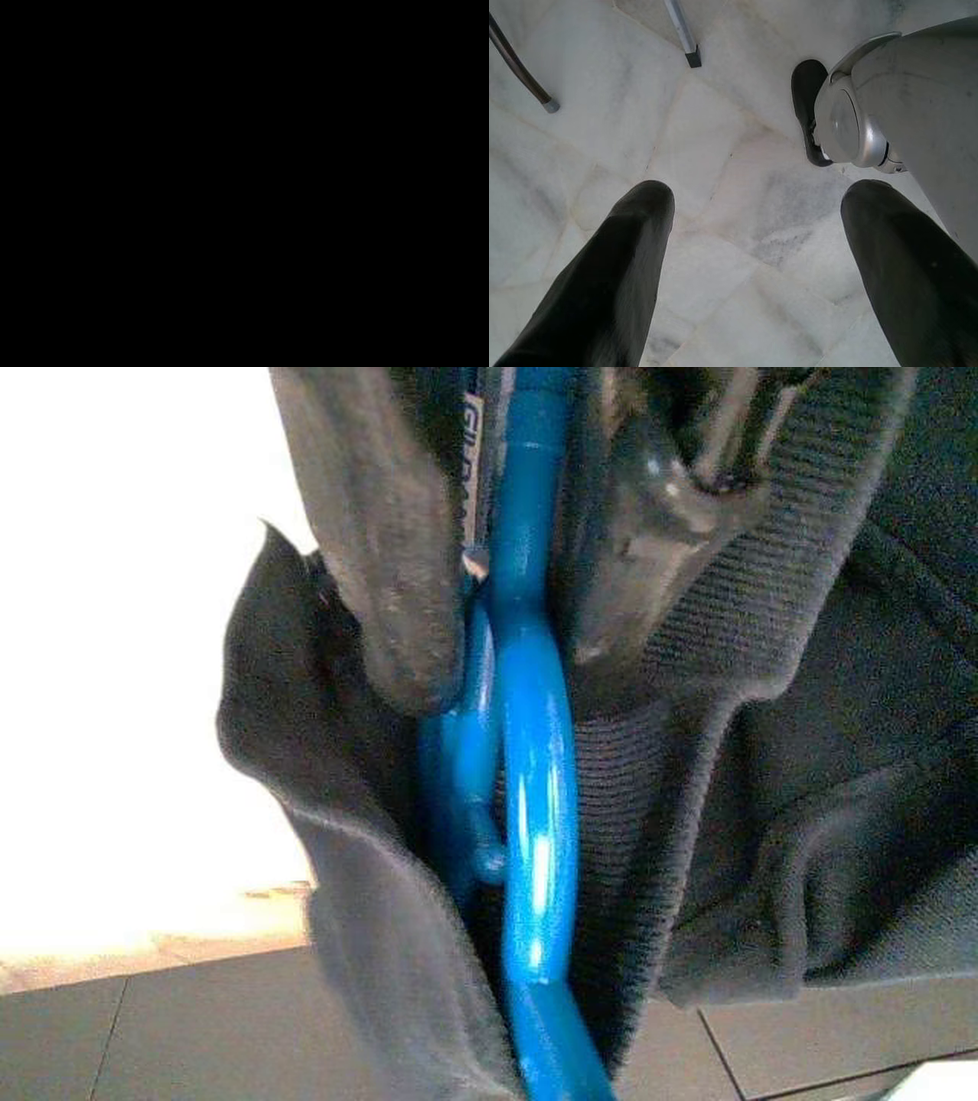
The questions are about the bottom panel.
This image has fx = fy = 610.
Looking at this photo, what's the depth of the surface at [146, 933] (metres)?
1.053 m.
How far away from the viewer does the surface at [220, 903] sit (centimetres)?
104.4 cm.
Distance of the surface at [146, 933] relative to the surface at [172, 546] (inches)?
27.0 in.
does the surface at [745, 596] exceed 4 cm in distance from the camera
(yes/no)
Yes.
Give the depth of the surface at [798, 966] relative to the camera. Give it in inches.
5.1 in.
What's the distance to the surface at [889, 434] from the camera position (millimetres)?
66 mm.
